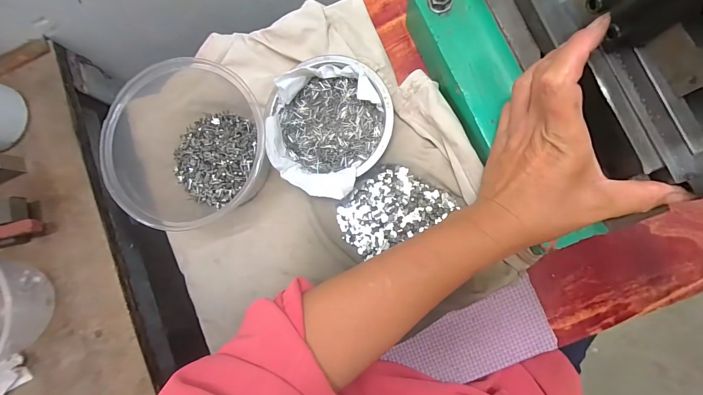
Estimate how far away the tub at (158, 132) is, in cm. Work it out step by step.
Edge pixels: (182, 56), (181, 231)
Real span ≈ 16.1 cm
Apparent span = √((182 - 181)² + (231 - 56)²) = 175 px
Focal length ≈ 330 px
Distance = focal length × real span / apparent span = 330 × 16.1 / 175 = 30.4 cm
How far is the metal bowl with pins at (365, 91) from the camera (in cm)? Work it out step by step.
Edge pixels: (332, 55), (332, 198)
Real span ≈ 13.6 cm
Apparent span = 198 - 55 = 143 px
Distance = focal length × real span / apparent span = 330 × 13.6 / 143 = 31.4 cm
